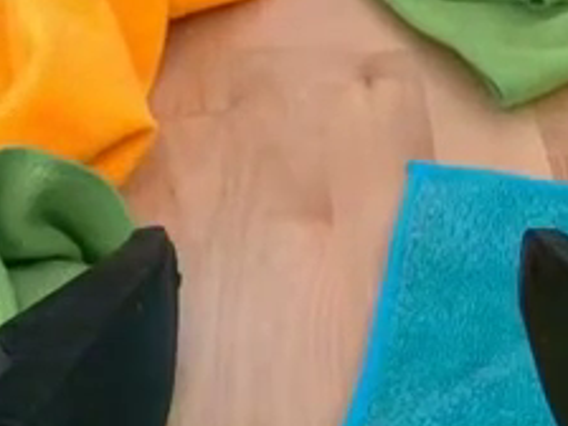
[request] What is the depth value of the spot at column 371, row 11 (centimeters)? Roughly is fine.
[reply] 42 cm
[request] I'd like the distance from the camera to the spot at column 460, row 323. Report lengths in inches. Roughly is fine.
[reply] 12 in
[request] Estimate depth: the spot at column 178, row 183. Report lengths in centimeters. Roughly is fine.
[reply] 37 cm
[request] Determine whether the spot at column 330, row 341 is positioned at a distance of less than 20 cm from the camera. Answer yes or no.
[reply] no
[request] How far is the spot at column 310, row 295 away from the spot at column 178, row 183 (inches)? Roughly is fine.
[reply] 3 in
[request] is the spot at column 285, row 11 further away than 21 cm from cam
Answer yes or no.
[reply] yes
